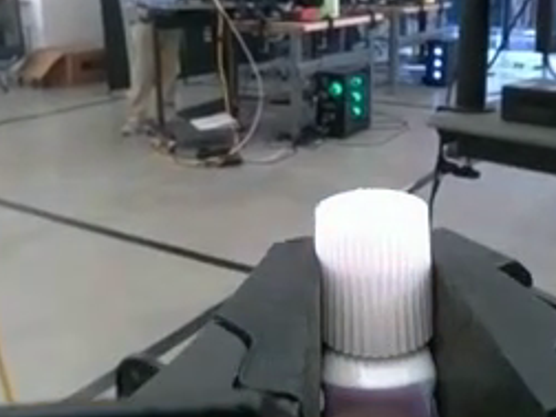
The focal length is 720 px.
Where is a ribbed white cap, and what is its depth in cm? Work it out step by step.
Position in the image: (373, 219)
Endpoints: (369, 189), (379, 359)
Span in pixels = sqrt((379 - 369)^2 + (359 - 189)^2) = 170 px
True span ≈ 2.2 cm
Depth = focal length * true span / span in pixels = 720 * 2.2 / 170 = 9.3 cm
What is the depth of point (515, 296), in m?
0.082
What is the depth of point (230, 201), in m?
3.841
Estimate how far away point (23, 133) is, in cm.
527.4
